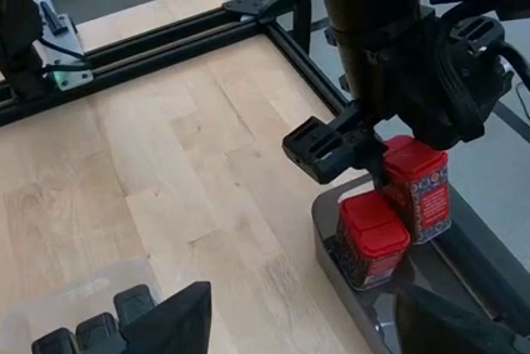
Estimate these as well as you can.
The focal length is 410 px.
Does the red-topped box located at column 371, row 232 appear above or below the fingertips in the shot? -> In the shot, the red-topped box located at column 371, row 232 is above the fingertips.
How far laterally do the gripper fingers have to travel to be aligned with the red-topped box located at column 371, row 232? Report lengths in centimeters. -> Estimate: 8.4 centimeters to the right.
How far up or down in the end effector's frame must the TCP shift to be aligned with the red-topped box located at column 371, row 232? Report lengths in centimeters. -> The gripper should go 7.8 centimeters down.
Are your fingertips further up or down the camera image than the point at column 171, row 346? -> In the camera image, the fingertips appear further up.
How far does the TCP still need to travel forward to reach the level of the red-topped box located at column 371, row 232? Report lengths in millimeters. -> About 247 millimeters, forward only.
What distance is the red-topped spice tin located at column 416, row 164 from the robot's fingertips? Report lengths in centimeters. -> I'd put it at 25.4 centimeters.
